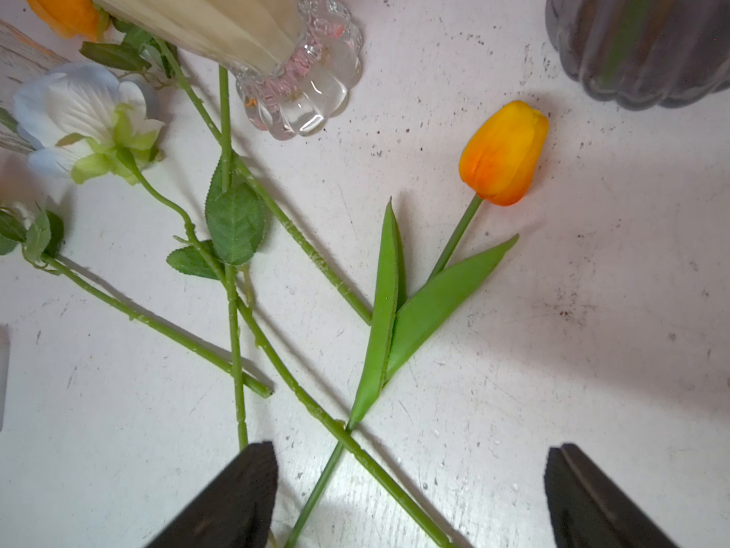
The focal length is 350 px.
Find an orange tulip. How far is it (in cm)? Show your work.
Position in the image: (502, 153)
Edges: (474, 134), (535, 168)
Apparent span = sqrt((535 - 474)**2 + (168 - 134)**2) = 70 px
Actual span ~ 3.2 cm
Distance from the camera = focal length * actual span / apparent span = 350 * 3.2 / 70 = 16.0 cm
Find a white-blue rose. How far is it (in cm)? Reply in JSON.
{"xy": [80, 112], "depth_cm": 22.8}
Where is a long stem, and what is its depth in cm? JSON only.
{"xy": [256, 387], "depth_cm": 21.3}
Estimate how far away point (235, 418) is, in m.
0.223
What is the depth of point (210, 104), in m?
0.265
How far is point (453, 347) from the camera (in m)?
0.186
